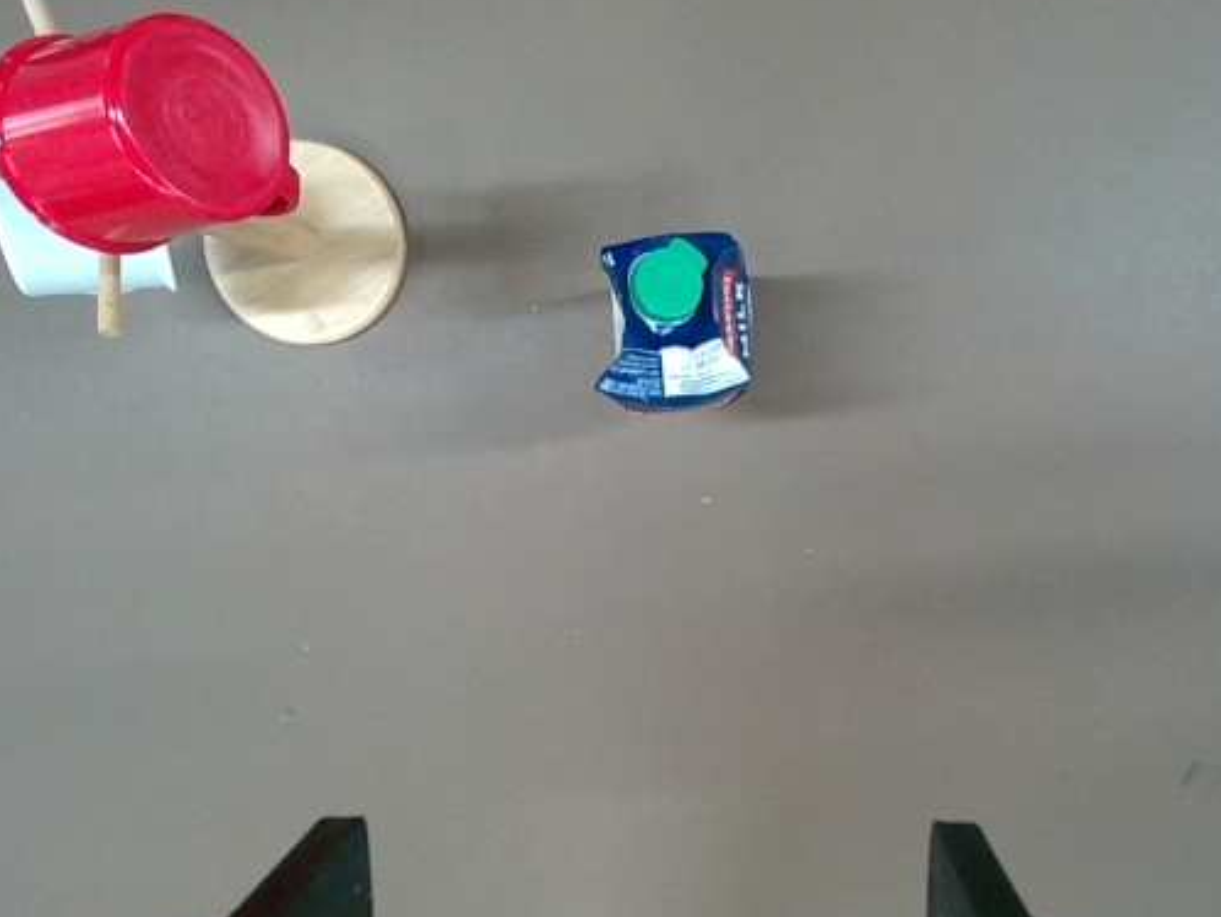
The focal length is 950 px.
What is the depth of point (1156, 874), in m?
0.67
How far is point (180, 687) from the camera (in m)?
0.65
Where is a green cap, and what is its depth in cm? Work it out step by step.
Pixel: (665, 275)
Endpoints: (669, 243), (669, 322)
Apparent size = 322 − 243 = 79 px
Physical size ≈ 3.4 cm
Distance = focal length × physical size / apparent size = 950 × 3.4 / 79 = 40.9 cm
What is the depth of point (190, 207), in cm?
31.5
